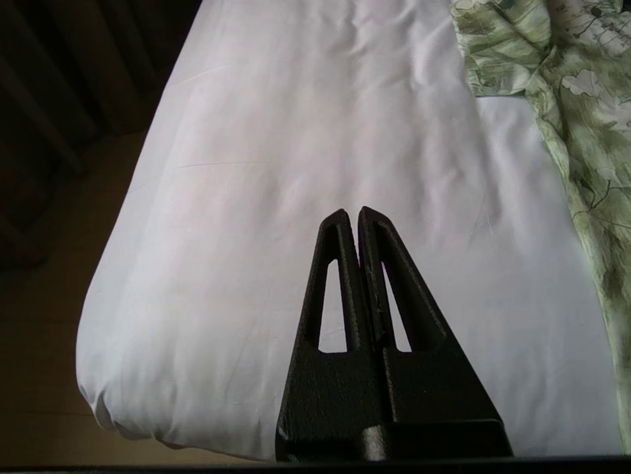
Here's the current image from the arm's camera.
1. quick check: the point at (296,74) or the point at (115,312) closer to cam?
point at (115,312)
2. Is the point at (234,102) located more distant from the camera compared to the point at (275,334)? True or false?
true
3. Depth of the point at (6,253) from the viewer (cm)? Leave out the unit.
97.7
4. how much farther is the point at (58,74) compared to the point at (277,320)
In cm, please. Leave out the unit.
94.6
